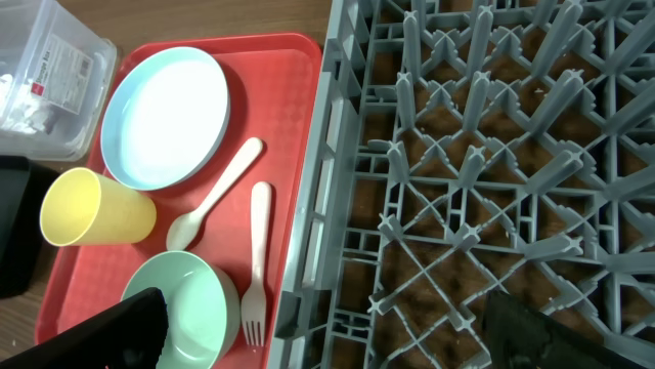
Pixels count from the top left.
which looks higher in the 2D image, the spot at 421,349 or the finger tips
The finger tips.
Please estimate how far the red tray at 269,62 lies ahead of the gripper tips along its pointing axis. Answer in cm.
About 34.3 centimetres.
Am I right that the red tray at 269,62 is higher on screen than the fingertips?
Yes.
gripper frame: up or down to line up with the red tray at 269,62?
Up.
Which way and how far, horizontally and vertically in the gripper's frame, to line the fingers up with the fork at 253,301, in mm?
68 millimetres to the left, 160 millimetres down.
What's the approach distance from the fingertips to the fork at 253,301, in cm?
About 16.6 centimetres.
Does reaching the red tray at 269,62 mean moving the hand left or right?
Left.
